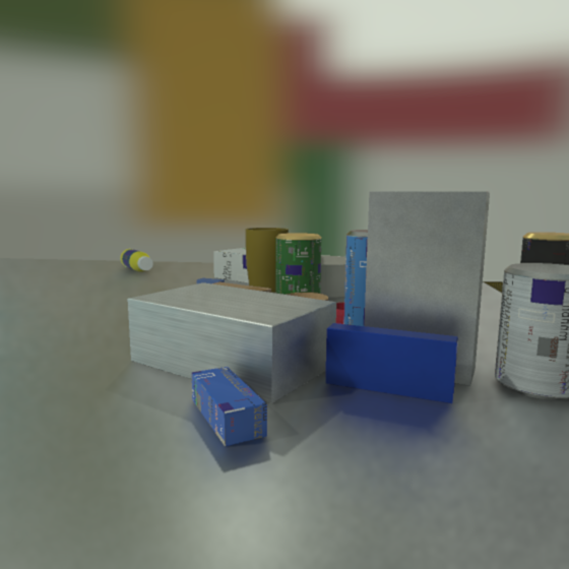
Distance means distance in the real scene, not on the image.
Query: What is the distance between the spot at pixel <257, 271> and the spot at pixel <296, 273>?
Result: approx. 10.3 cm
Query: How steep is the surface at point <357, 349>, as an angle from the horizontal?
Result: approx. 90 degrees
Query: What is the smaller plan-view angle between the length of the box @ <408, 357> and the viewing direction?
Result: approx. 68 degrees
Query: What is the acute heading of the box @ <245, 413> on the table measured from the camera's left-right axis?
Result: approx. 64 degrees
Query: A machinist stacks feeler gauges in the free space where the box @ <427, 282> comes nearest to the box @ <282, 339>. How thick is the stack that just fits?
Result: approx. 2.8 cm
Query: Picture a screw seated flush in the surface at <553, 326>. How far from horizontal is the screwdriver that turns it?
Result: approx. 0 degrees
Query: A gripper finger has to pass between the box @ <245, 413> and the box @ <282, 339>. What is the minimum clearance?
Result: approx. 0.5 cm
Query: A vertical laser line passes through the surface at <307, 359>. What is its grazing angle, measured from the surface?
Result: approx. 0 degrees
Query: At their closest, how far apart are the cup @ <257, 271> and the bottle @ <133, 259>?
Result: approx. 29.3 cm
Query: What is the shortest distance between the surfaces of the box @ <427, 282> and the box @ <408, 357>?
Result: approx. 2.8 cm
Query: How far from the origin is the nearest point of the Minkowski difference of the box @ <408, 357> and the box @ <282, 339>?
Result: approx. 1.1 cm
